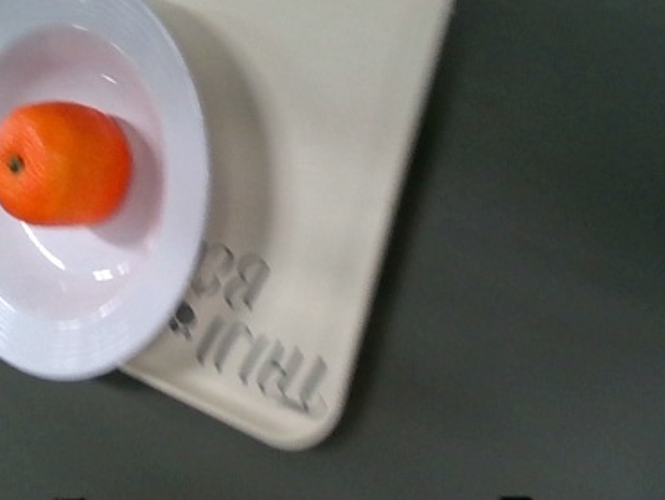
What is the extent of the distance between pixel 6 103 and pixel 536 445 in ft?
1.21

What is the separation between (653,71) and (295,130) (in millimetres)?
162

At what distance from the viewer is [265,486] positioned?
36.8 centimetres

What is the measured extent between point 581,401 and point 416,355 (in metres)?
0.08

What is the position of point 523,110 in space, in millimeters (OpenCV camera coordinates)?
(82, -60, 302)

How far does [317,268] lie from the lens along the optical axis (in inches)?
13.58

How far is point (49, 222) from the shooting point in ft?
1.21

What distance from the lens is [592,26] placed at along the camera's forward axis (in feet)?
0.95

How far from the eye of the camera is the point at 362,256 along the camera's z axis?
33.4 cm

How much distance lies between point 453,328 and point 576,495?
8.9cm

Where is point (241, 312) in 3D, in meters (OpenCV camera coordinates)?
(-0.048, 0.033, 0.366)

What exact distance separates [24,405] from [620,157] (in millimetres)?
388

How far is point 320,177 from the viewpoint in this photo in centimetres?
34.3

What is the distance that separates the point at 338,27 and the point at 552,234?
14.0 centimetres

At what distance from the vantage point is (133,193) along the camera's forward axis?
39.1 cm

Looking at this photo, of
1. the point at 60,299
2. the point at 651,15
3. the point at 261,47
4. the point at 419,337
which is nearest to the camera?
the point at 651,15

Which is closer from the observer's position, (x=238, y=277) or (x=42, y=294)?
(x=238, y=277)

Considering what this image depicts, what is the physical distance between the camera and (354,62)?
0.33 metres

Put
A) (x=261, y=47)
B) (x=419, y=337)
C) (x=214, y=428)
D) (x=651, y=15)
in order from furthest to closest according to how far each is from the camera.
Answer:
(x=214, y=428) > (x=261, y=47) > (x=419, y=337) > (x=651, y=15)

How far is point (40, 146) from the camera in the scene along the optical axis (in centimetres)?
34.9

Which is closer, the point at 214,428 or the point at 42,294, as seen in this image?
the point at 214,428

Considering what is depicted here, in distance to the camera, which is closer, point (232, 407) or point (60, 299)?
point (232, 407)

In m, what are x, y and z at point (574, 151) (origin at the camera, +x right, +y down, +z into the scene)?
(0.101, -0.041, 0.294)
